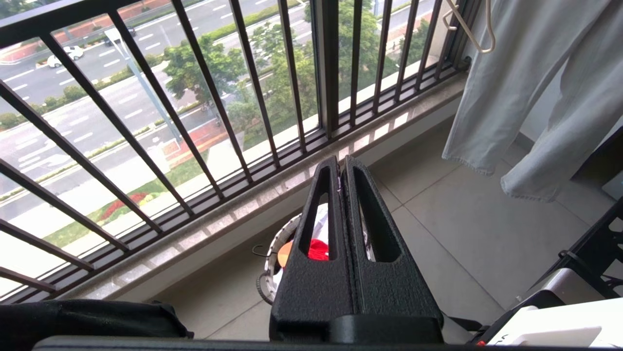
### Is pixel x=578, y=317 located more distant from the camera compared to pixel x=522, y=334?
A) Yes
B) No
B

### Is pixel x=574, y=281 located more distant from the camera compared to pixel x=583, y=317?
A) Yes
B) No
A

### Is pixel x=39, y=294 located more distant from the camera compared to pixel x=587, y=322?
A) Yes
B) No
A

